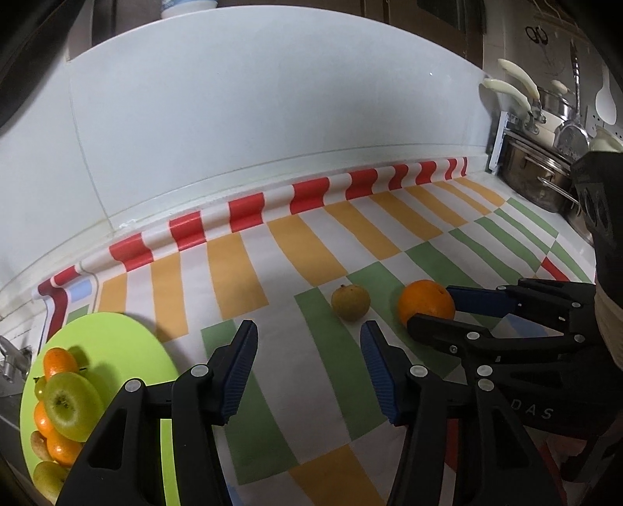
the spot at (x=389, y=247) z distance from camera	0.23 m
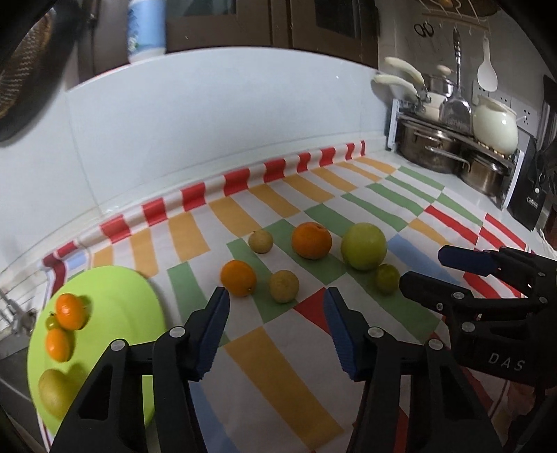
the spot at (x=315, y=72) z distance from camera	0.32 m
